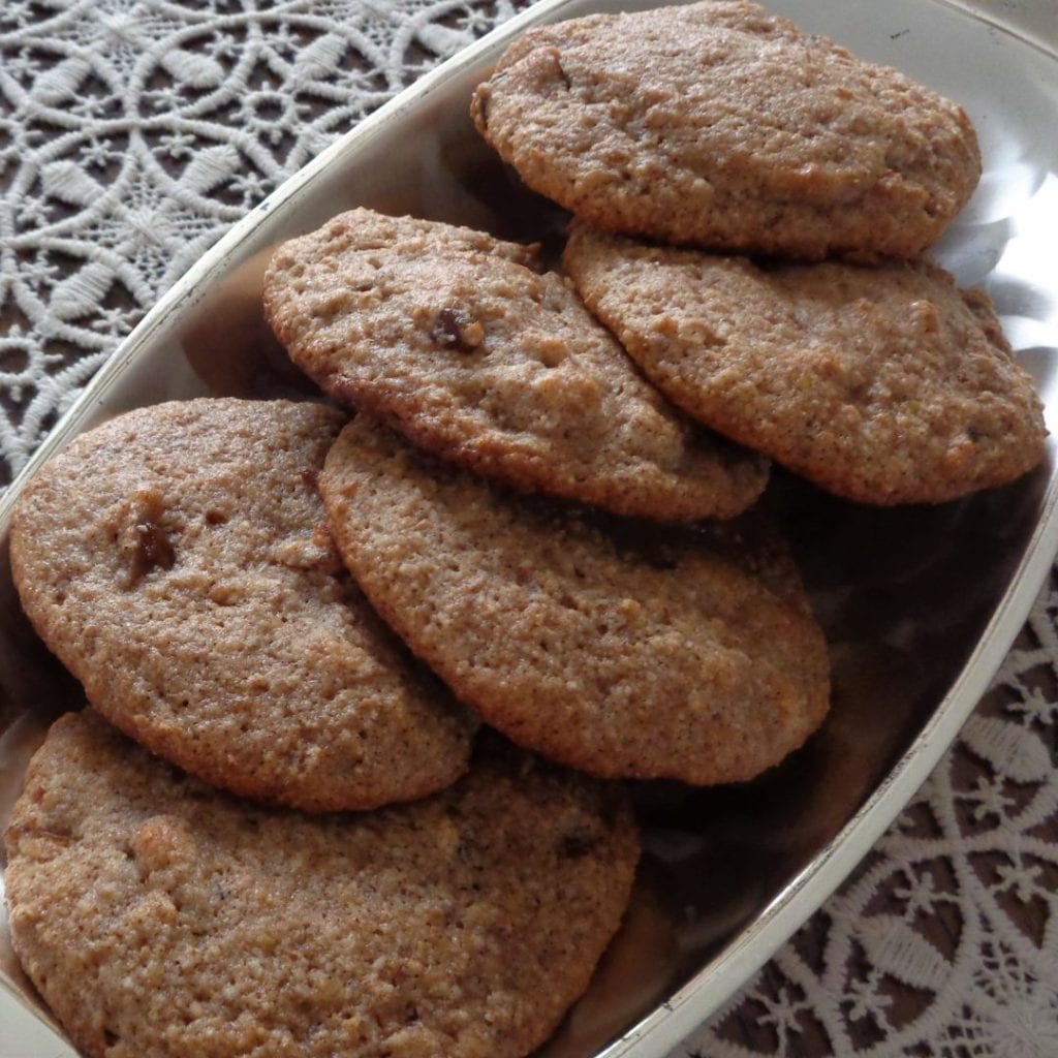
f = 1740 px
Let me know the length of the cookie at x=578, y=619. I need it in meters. Best guess, 0.072 meters.
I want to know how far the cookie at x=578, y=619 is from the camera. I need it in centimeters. The depth is 23.0 centimeters.
